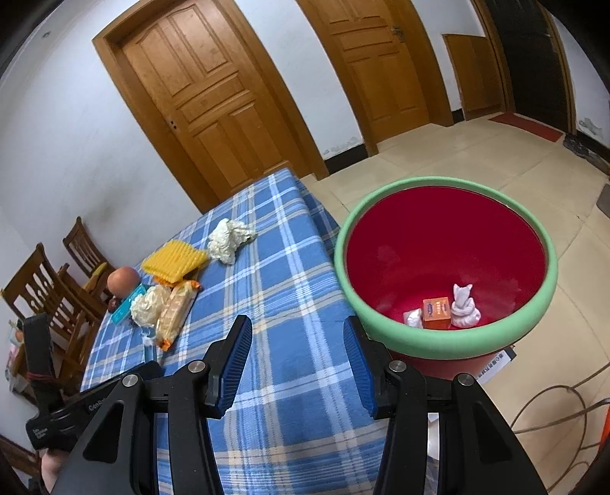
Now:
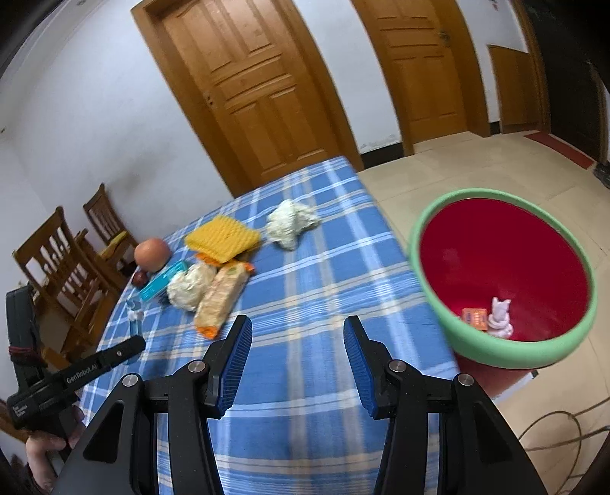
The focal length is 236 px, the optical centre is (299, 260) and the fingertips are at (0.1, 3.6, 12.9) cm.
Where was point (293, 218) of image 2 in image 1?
[228, 236]
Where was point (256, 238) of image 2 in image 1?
[202, 258]
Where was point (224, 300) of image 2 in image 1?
[175, 316]
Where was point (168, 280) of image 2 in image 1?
[131, 303]
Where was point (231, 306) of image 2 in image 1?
[183, 320]
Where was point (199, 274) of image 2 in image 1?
[155, 295]
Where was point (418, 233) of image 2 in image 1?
[345, 232]
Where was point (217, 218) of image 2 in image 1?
[170, 243]
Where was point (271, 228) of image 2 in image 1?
[211, 247]
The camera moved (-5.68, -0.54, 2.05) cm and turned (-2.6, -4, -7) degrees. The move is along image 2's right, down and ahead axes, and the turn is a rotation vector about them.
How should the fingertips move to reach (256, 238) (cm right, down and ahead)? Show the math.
In image 1: (202, 258)
Lens distortion: too large to triangulate
Depth by eye ≈ 30.1 cm
Right of the camera ≈ -5.7 cm
Down from the camera ≈ -2.8 cm
Offset = (right, down, depth) - fingertips = (-5.7, -2.8, 30.1) - (0.1, 3.6, 12.9) = (-5.8, -6.4, 17.2) cm
Is that point where the fingertips would close? no
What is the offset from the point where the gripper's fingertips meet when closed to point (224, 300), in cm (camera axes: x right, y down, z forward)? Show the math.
In image 1: (175, 316)
Lens distortion: too large to triangulate
Depth by eye ≈ 23.7 cm
Right of the camera ≈ -7.9 cm
Down from the camera ≈ 4.2 cm
Offset = (right, down, depth) - fingertips = (-7.9, 4.2, 23.7) - (0.1, 3.6, 12.9) = (-8.0, 0.6, 10.8) cm
Is that point where the fingertips would close? no
